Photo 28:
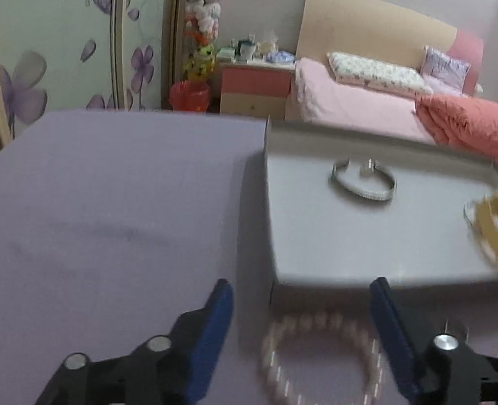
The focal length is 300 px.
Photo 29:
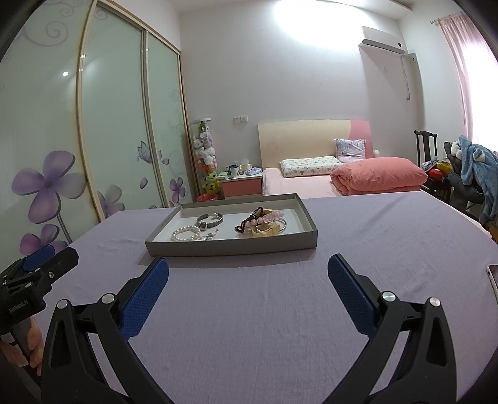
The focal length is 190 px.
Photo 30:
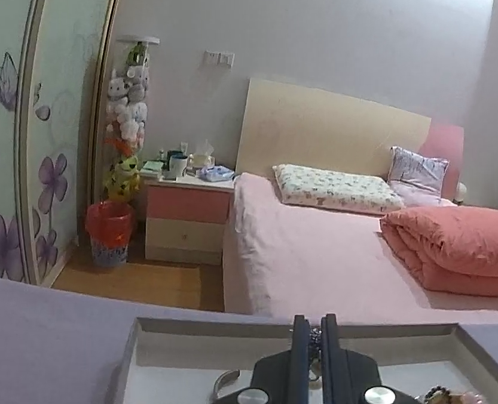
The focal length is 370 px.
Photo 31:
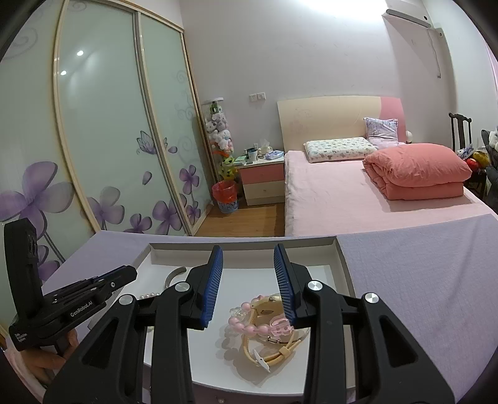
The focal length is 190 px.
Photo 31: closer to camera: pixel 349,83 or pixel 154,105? pixel 154,105
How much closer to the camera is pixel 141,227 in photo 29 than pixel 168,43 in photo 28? 135.8 cm
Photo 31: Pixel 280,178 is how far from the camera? 182.9 cm
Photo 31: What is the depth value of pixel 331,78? 158.0 cm
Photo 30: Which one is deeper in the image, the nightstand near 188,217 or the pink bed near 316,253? the nightstand
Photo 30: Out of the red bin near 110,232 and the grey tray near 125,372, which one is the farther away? the red bin
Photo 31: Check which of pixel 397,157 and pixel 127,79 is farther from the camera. pixel 127,79
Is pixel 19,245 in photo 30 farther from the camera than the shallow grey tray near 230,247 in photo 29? yes
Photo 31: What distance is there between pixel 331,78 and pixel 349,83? 20.2 cm
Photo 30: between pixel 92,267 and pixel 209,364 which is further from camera pixel 92,267
